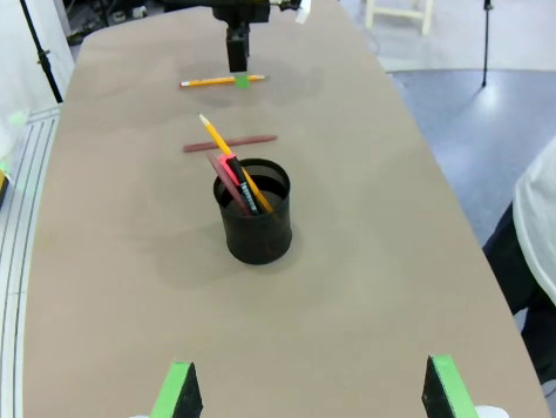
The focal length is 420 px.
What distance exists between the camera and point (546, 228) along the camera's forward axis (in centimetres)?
58.2

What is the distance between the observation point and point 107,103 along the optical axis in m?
0.723

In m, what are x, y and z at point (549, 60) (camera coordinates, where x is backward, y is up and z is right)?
(-2.518, 1.126, 1.921)

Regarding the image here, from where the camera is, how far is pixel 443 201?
1.832ft

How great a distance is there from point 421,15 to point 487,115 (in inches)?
34.99

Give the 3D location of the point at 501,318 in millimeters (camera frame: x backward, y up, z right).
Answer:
(-449, -127, 266)

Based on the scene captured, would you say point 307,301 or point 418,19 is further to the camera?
point 418,19

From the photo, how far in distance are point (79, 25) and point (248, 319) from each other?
3.200 metres

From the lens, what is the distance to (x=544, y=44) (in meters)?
2.656

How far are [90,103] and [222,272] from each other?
45.0 centimetres

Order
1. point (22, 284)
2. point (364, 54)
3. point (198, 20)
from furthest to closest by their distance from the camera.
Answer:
point (198, 20)
point (364, 54)
point (22, 284)

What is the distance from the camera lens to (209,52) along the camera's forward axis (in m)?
0.799

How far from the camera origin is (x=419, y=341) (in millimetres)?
441

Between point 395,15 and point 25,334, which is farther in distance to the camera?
point 395,15

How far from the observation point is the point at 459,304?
0.464 m

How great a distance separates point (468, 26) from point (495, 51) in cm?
33.2

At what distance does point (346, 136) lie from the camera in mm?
639

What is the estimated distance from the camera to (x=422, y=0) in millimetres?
2668

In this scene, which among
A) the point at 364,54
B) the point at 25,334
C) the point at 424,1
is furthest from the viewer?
the point at 424,1

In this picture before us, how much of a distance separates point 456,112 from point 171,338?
2.098 m

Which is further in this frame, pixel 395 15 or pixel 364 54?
pixel 395 15

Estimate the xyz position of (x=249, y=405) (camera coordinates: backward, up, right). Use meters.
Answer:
(-0.408, -0.201, -0.032)

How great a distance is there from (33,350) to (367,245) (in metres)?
0.440
